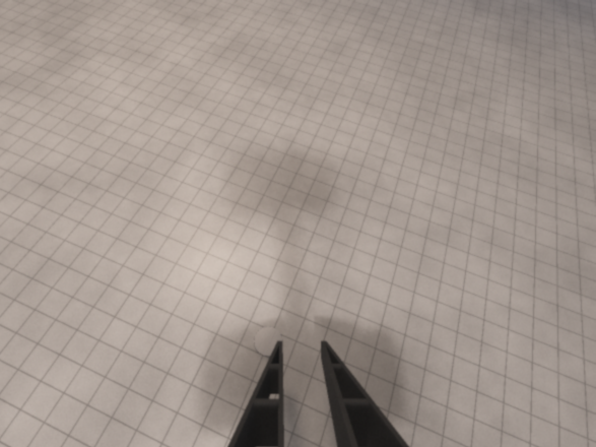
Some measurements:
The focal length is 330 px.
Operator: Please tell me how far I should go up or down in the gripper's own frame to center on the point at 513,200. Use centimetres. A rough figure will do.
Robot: up by 7 cm
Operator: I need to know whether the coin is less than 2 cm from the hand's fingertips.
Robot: no
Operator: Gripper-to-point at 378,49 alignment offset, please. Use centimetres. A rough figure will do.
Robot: right by 10 cm and up by 23 cm
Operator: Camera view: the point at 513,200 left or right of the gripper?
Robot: right
